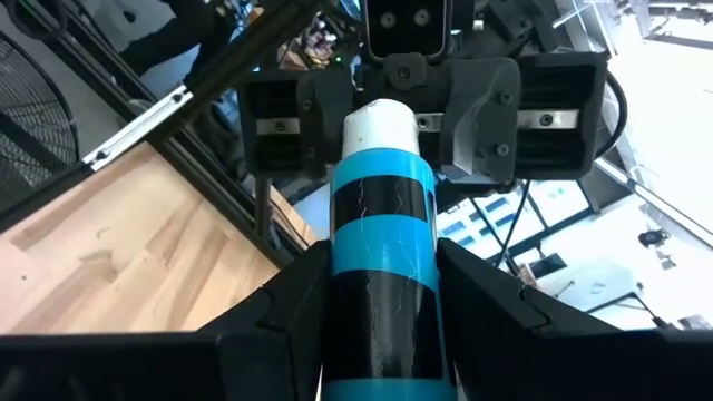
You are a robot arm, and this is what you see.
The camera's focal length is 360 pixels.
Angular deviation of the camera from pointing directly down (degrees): 72
